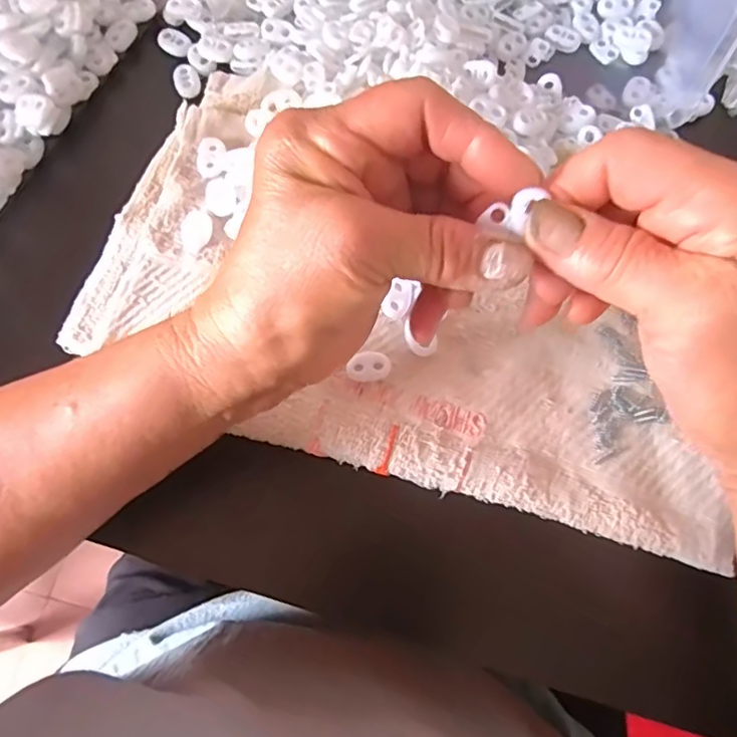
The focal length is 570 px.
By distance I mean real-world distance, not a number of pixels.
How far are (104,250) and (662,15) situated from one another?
367 millimetres

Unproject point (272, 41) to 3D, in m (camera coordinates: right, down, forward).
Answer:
(-0.059, -0.201, 0.353)

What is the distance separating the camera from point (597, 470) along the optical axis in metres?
0.279

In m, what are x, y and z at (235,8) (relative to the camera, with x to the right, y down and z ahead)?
(-0.084, -0.228, 0.363)

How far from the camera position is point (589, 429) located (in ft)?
0.940

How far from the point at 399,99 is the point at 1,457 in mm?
191

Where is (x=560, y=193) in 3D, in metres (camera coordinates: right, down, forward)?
(0.066, -0.060, 0.196)

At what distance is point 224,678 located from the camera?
28.2 centimetres

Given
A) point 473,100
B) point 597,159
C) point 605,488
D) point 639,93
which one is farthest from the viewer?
point 639,93

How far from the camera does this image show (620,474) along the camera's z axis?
0.279 metres

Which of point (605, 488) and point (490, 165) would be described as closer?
point (490, 165)

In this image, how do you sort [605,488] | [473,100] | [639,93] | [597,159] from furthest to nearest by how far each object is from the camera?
1. [639,93]
2. [473,100]
3. [605,488]
4. [597,159]

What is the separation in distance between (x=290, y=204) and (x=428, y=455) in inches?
5.56

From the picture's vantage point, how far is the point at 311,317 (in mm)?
188

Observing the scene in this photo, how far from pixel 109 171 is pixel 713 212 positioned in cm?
35.2

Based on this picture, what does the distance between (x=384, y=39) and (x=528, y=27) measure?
9.5cm

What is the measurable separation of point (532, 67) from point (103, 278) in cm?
28.1

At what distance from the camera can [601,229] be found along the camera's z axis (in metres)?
0.186

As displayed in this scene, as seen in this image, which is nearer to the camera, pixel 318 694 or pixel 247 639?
pixel 318 694

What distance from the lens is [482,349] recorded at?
300 millimetres

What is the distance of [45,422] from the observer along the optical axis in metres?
0.214

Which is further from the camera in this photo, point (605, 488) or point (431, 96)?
point (605, 488)

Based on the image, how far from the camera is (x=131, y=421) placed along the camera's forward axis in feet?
0.682
